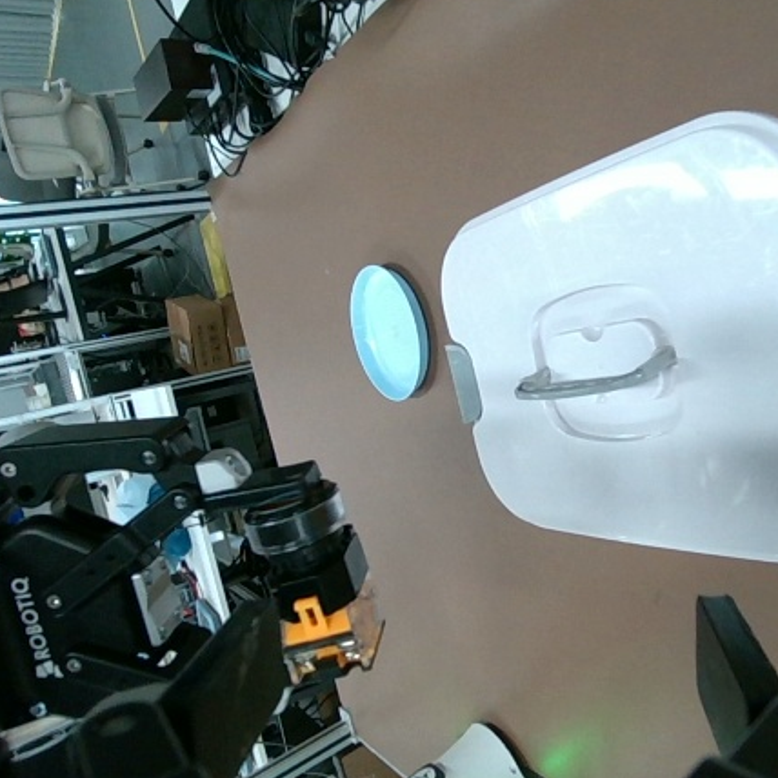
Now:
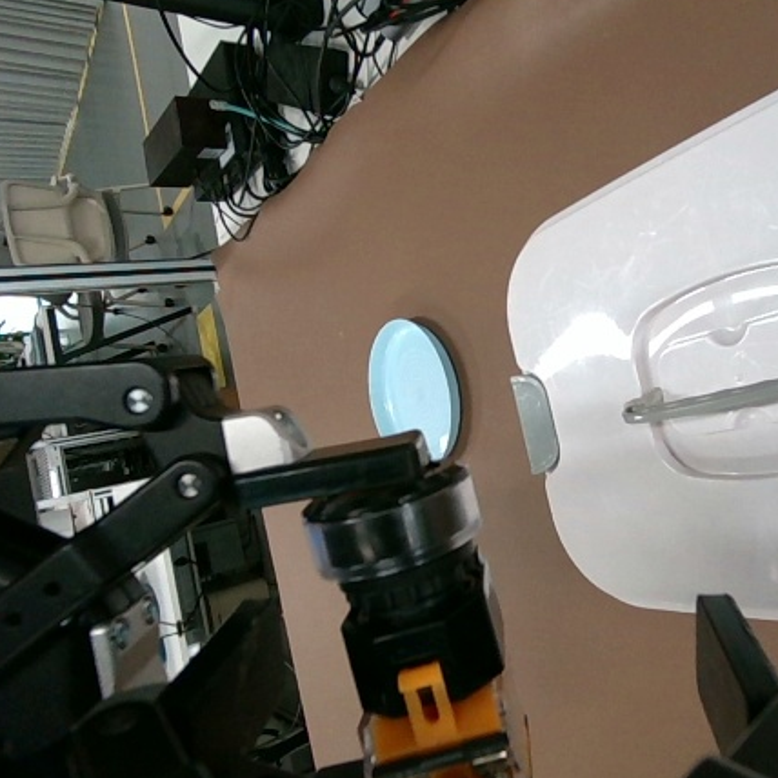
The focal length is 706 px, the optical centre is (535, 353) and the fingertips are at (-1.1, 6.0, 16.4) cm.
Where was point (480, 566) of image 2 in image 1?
[349, 539]
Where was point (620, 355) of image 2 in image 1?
[522, 338]
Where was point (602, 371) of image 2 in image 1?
[510, 349]
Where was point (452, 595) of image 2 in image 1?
[324, 561]
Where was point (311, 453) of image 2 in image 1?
[247, 480]
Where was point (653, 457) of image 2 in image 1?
[545, 418]
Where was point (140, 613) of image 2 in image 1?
[158, 564]
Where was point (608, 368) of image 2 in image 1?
[513, 347]
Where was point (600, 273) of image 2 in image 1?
[507, 272]
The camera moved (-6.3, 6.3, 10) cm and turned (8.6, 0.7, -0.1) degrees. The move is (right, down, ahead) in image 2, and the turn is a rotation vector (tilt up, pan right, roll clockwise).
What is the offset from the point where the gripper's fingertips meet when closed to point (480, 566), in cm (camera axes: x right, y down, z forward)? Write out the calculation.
Same point in image 1: (349, 539)
Lens distortion: small
Without the rotation = (349, 539) rotated by (-8.6, -0.7, 0.1) degrees = (329, 658)
Shift in x = 329 − 480 = -151 px
Pixels from centre = 329 − 535 = -206 px
Depth = (focal length × move right − pixels from centre × move ahead) ÷ shift = (706 × (-6.3) − (-206) × 10) ÷ (-151) = (-4447.8 − (-2060)) ÷ (-151) = -2387.8 ÷ (-151) = 15.8 cm
Right of the camera = (x − centre x) × depth ÷ focal length = (480 − 535) × 15.8 ÷ 706 = -1.2 cm
Down from the camera = (y − centre y) × depth ÷ focal length = (566 − 353) × 15.8 ÷ 706 = 4.8 cm
From the fingertips = (right, down, depth) − fingertips = (-1.2, 4.8, 15.8) − (-1.1, 6.0, 16.4) = (-0.1, -1.2, -0.6) cm
Would the fingertips close on that exact spot? maybe
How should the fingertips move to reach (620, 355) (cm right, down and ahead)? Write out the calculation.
Same point in image 1: (522, 338)
Lens distortion: small
Without the rotation = (522, 338) rotated by (-8.6, -0.7, 0.1) degrees = (513, 444)
Shift in x = 513 − 620 = -107 px
Pixels from centre = 513 − 535 = -22 px
Depth = (focal length × move right − pixels from centre × move ahead) ÷ shift = (706 × (-6.3) − (-22) × 10) ÷ (-107) = (-4447.8 − (-220)) ÷ (-107) = -4227.8 ÷ (-107) = 39.5 cm
Right of the camera = (x − centre x) × depth ÷ focal length = (620 − 535) × 39.5 ÷ 706 = 4.8 cm
Down from the camera = (y − centre y) × depth ÷ focal length = (355 − 353) × 39.5 ÷ 706 = 0.1 cm
From the fingertips = (right, down, depth) − fingertips = (4.8, 0.1, 39.5) − (-1.1, 6.0, 16.4) = (5.9, -5.9, 23.1) cm
Would the fingertips close on that exact spot? no
